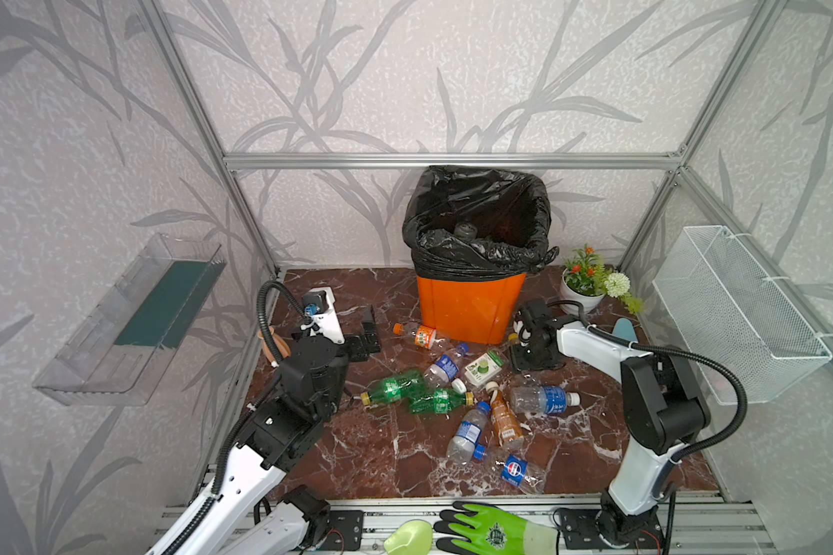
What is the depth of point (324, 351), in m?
0.484
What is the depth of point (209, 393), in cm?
93.7
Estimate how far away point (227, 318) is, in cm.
102.2
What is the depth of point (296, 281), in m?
1.200
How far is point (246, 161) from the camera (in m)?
0.953
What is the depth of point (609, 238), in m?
1.194
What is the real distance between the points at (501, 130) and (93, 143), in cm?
82.1
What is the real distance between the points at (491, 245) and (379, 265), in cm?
60.1
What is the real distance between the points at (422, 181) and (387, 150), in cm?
16.1
